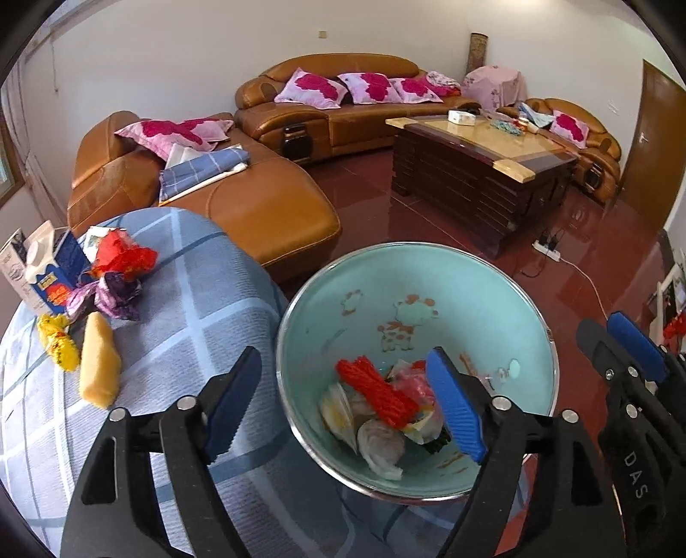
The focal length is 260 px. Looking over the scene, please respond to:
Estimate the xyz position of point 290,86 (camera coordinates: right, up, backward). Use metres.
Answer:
(-0.413, 1.510, -1.599)

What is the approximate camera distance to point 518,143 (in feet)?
3.440

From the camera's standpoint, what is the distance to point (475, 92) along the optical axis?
2473mm

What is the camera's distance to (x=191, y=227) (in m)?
0.263

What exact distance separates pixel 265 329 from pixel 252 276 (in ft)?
0.183

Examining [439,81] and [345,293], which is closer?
[345,293]

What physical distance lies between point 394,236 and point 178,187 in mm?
963

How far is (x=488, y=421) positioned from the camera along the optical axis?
0.064 metres

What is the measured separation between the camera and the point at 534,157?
92.5 cm

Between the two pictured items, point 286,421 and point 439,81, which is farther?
point 439,81

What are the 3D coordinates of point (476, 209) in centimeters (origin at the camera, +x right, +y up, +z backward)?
(59.2, 32.5, -104.1)

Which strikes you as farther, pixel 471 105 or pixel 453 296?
pixel 471 105

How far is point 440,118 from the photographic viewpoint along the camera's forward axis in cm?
124.7

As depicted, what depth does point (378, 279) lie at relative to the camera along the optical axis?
26.7 cm

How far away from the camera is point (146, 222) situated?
286mm

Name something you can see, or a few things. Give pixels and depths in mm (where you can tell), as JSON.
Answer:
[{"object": "dark wooden coffee table", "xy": [476, 172], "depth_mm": 935}, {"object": "red net", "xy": [377, 397]}, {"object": "checked tablecloth", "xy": [206, 301], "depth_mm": 190}, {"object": "light blue basin", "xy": [472, 292], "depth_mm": 246}, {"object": "milk carton", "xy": [47, 275]}]

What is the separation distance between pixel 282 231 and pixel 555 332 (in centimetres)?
108.0

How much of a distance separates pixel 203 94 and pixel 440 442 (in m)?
2.637
